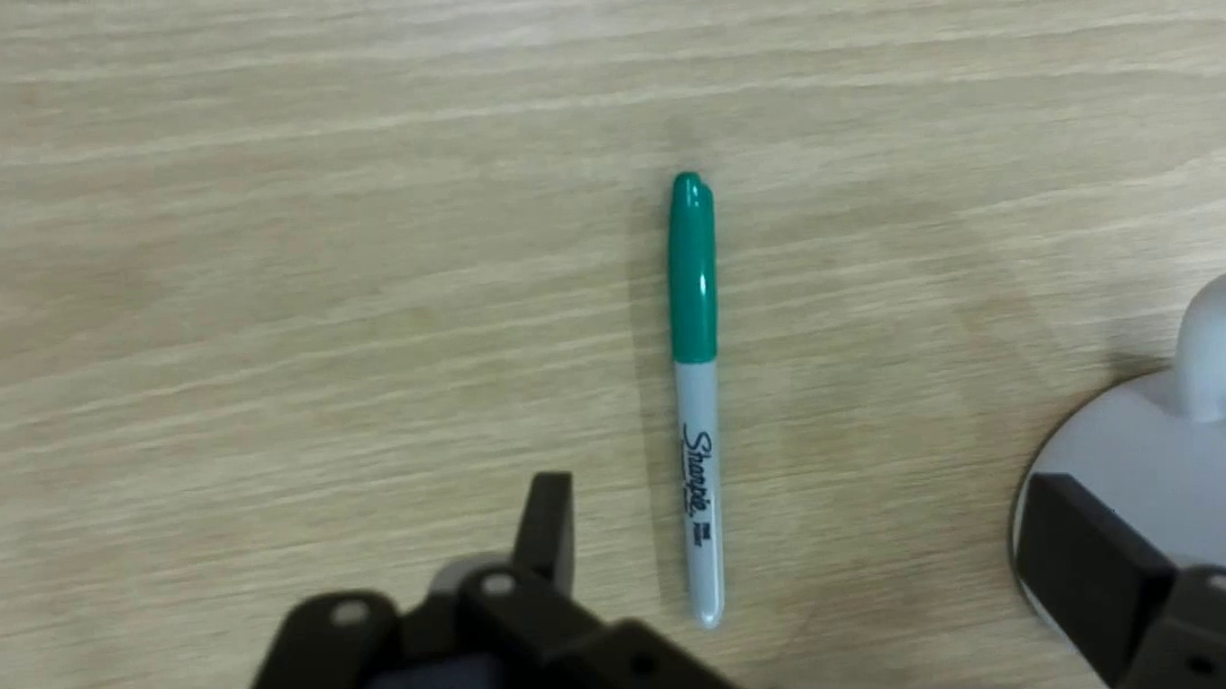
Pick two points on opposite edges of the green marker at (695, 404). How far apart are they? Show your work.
Real size: about 13.6 cm
Endpoints: (689, 172), (702, 624)
Size in the image = sqrt((702 - 689)^2 + (624 - 172)^2) = 452 px
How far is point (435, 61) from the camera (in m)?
0.215
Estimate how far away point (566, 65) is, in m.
0.219
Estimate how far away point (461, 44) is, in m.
0.215
